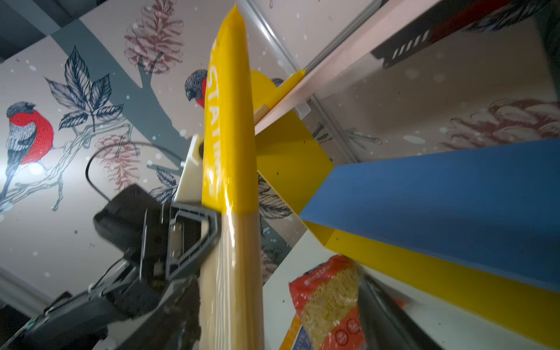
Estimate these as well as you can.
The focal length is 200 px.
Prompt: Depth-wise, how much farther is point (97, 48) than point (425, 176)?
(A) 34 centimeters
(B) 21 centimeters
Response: (B)

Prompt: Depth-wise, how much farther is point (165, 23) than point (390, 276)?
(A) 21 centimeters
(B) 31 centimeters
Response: (A)

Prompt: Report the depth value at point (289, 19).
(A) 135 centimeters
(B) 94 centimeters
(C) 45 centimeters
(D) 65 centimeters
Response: (D)

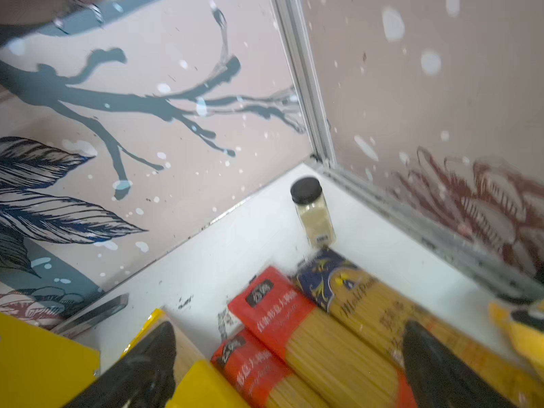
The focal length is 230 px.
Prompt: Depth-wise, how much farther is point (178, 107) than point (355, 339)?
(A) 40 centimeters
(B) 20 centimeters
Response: (B)

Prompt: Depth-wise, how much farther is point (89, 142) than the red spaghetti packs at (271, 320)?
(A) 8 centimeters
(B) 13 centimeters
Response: (B)

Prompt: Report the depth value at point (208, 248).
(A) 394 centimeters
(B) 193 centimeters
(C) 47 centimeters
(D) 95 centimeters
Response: (C)

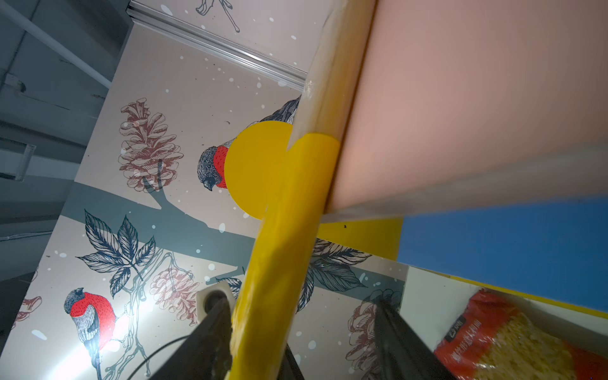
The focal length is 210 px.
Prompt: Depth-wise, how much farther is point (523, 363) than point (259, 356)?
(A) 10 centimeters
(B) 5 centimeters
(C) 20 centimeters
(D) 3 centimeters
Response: (C)

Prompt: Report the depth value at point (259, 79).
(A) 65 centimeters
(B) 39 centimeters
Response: (A)

